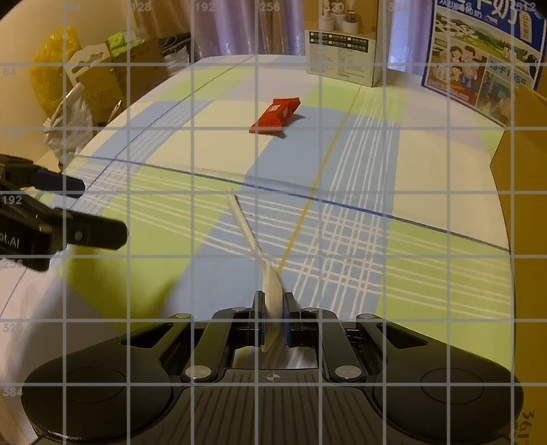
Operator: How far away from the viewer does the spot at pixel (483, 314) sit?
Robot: 14.3 cm
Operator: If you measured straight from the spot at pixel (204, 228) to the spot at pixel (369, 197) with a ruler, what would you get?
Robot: 15.1 cm
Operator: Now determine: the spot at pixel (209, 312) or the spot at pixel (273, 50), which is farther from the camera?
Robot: The spot at pixel (273, 50)
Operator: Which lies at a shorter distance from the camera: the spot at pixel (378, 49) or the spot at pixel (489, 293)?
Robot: The spot at pixel (489, 293)
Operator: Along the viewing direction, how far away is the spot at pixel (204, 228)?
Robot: 21.7 cm
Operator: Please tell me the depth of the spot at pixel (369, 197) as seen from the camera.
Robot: 22.1 cm
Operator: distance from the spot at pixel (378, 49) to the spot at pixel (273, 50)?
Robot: 110.0 cm
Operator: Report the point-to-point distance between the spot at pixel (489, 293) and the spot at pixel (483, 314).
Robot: 2.1 cm
